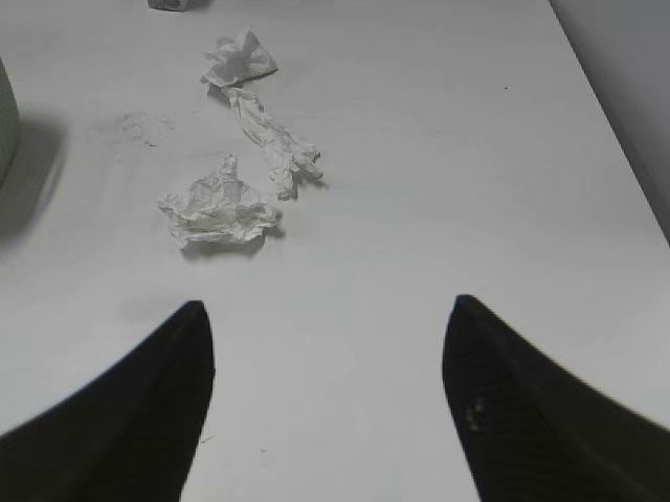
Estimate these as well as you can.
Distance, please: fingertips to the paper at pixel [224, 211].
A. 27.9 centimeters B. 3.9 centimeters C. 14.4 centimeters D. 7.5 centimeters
A
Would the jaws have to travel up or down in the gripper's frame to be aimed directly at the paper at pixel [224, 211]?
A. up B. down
B
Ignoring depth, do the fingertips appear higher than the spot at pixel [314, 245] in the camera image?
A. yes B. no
B
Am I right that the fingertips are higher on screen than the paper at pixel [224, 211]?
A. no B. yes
A
